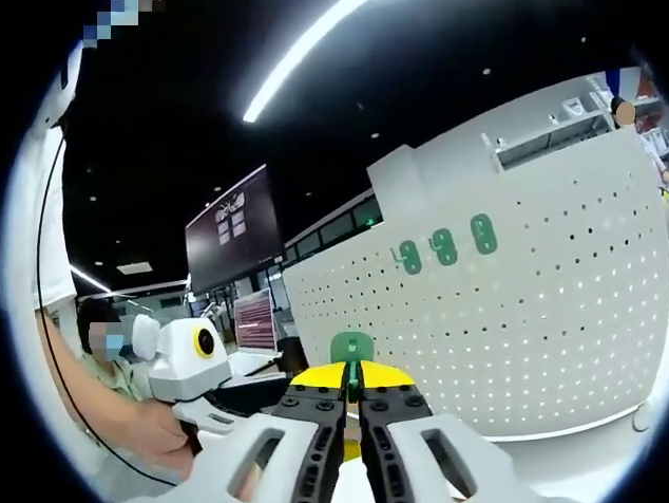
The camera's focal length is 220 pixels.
1. So is pixel (310,236) further from the camera than 1000 cm, would you say? Write 1 for yes and 0 for no.
0
2. Which is nearest the camera out of pixel (275,89) and pixel (248,208)?
pixel (248,208)
3. What is the range offset of pixel (474,171) behind pixel (474,223)?
about 197 cm
4. Give me the depth of pixel (323,290).
about 42 cm
5. distance camera pixel (290,294)
about 52 cm
